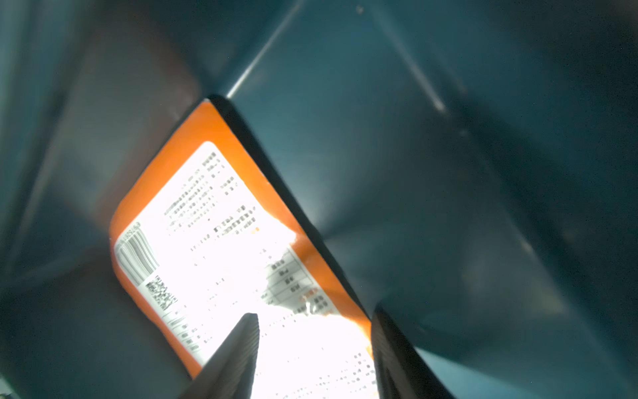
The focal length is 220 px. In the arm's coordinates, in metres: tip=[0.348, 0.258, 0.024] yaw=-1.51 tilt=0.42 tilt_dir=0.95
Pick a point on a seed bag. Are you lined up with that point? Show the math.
Seed bag: at (213, 224)
Spot straight below the gripper: (320, 312)
Error right in the picture: about -0.050 m
Error up in the picture: about 0.035 m
Picture right, in the arm's axes = (cos(yaw), sin(yaw)) = (cos(-1.51), sin(-1.51)) = (0.061, -0.998)
Picture up, in the arm's axes = (-sin(yaw), cos(yaw)) = (0.998, 0.061)
Move = error right * picture right + error up * picture up = -0.050 * (0.061, -0.998) + 0.035 * (0.998, 0.061) = (0.032, 0.052) m
Goal = tip + move = (0.348, 0.258) + (0.032, 0.052) = (0.380, 0.310) m
Distance to move = sqrt(0.032^2 + 0.052^2) = 0.061 m
Lined up (within 0.02 m)? 0.061 >= 0.02, so no
